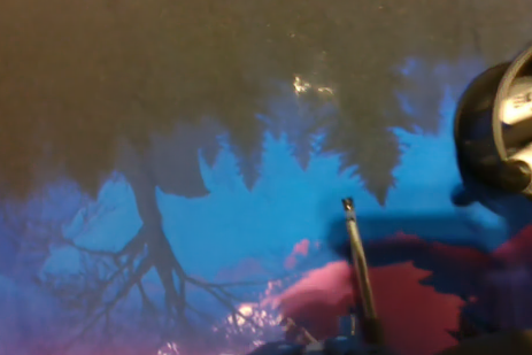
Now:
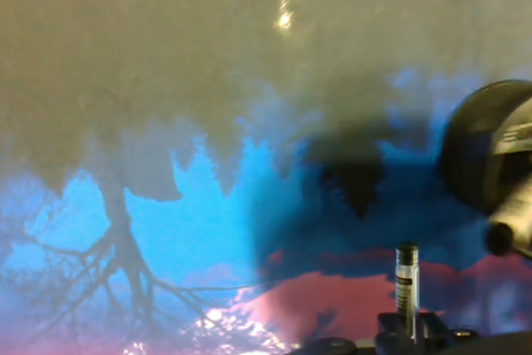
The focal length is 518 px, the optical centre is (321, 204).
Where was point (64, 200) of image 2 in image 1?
[99, 202]
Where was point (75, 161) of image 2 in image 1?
[109, 164]
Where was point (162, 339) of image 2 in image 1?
[195, 338]
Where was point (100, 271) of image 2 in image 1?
[133, 271]
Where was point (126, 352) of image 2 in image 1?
[160, 353]
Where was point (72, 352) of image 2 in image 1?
out of view
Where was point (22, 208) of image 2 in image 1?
[61, 212]
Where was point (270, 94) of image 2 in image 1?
[288, 90]
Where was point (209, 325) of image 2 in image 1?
[241, 321]
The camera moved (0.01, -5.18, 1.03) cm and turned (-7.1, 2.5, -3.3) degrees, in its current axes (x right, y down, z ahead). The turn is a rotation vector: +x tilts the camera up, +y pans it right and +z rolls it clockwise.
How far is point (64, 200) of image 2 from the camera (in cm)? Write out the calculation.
Same point in image 1: (99, 202)
Lens distortion: small
With the camera's turn undone = (99, 202) rotated by (7.1, -2.5, 3.3) degrees = (72, 123)
Parallax in y = 123 - 200 = -77 px
Pixels from centre = 123 - 204 = -81 px
Depth = (focal length * move down - pixels from centre * move ahead) / parallax = (518 * (-5.18) - (-81) * 1.03) / (-77) = (-2683.24 - (-83.43)) / (-77) = -2599.81 / (-77) = 33.8 cm
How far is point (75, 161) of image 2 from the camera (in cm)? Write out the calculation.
Same point in image 1: (109, 164)
Lens distortion: small
With the camera's turn undone = (109, 164) rotated by (7.1, -2.5, 3.3) degrees = (82, 84)
Parallax in y = 84 - 161 = -77 px
Pixels from centre = 84 - 204 = -120 px
Depth = (focal length * move down - pixels from centre * move ahead) / parallax = (518 * (-5.18) - (-120) * 1.03) / (-77) = (-2683.24 - (-123.6)) / (-77) = -2559.64 / (-77) = 33.2 cm
